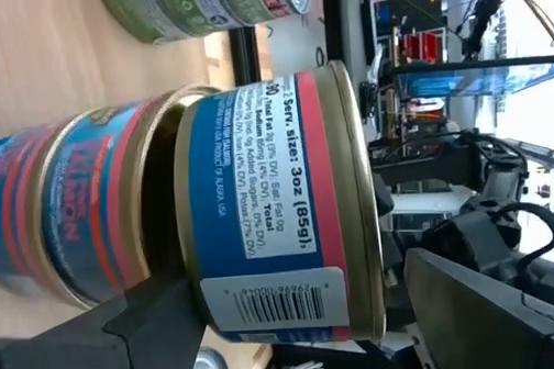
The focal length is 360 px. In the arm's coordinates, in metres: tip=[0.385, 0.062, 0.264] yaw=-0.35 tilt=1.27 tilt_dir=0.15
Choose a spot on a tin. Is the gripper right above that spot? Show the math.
Tin: at (274, 186)
Spot straight below the gripper: (37, 258)
Gap right in the image ≈ -0.031 m, ignoring height (the point only appears right of the landing spot because of the viewpoint)
Gap up in the image ≈ 0.018 m
Image right, in the arm's axes = (cos(yaw), sin(yaw)) = (cos(-0.35), sin(-0.35)) = (0.939, -0.343)
Image up, in the arm's axes = (-sin(yaw), cos(yaw)) = (0.343, 0.939)
Move = gap right · image right + gap up · image up = -0.031 · (0.939, -0.343) + 0.018 · (0.343, 0.939) = (-0.023, 0.028) m
Target = tip + move = (0.385, 0.062) + (-0.023, 0.028) = (0.362, 0.090) m
Distance to move = √((-0.023)² + 0.028²) = 0.036 m
Lined up (within 0.02 m)? 0.036 ≥ 0.02, so no
